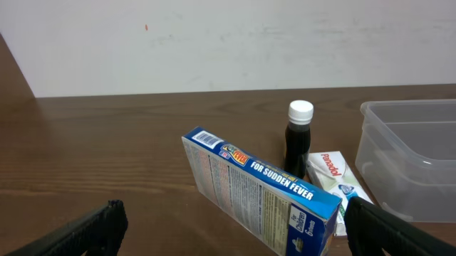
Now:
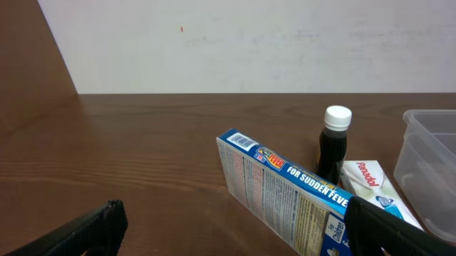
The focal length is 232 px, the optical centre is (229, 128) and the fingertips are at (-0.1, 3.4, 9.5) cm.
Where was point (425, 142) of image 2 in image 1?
[379, 132]
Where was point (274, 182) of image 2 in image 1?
[239, 178]
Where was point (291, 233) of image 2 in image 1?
[259, 227]
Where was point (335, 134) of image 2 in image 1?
[300, 127]
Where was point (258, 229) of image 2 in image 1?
[229, 226]
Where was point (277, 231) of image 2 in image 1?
[247, 226]
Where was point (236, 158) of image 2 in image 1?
[202, 157]
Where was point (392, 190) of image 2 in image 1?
[353, 178]
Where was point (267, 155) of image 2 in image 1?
[231, 151]
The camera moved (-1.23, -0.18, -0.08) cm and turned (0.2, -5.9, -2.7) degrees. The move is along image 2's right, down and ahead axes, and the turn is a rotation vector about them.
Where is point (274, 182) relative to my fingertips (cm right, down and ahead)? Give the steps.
In image 1: (239, 178)
Lens distortion: small
With the camera's turn undone = (239, 178) rotated by (-0.2, 5.9, 2.7) degrees = (261, 180)
Shift in x = 261 − 274 = -13 px
Pixels from centre = 261 − 229 = 32 px
Depth = (focal length × move right − pixels from centre × move ahead) / shift = (232 × (-1.23) − 32 × (-0.08)) / (-13) = (-285.36 − (-2.56)) / (-13) = -282.8 / (-13) = 21.8 cm
Right of the camera = (x − centre x) × depth / focal length = (274 − 229) × 21.8 / 232 = 4.2 cm
Down from the camera = (y − centre y) × depth / focal length = (182 − 128) × 21.8 / 232 = 5.1 cm
Offset = (right, down, depth) − fingertips = (4.2, 5.1, 21.8) − (-0.1, 3.4, 9.5) = (4.3, 1.7, 12.3) cm
Is that point where the fingertips would close? no
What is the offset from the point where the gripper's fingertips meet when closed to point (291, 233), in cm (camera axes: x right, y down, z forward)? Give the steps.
In image 1: (259, 227)
Lens distortion: small
With the camera's turn undone = (259, 227) rotated by (-0.2, 5.9, 2.7) degrees = (279, 232)
Shift in x = 279 − 291 = -12 px
Pixels from centre = 279 − 229 = 50 px
Depth = (focal length × move right − pixels from centre × move ahead) / shift = (232 × (-1.23) − 50 × (-0.08)) / (-12) = (-285.36 − (-4)) / (-12) = -281.36 / (-12) = 23.4 cm
Right of the camera = (x − centre x) × depth / focal length = (291 − 229) × 23.4 / 232 = 6.3 cm
Down from the camera = (y − centre y) × depth / focal length = (233 − 128) × 23.4 / 232 = 10.6 cm
Offset = (right, down, depth) − fingertips = (6.3, 10.6, 23.4) − (-0.1, 3.4, 9.5) = (6.4, 7.2, 13.9) cm
Is that point where the fingertips would close? no
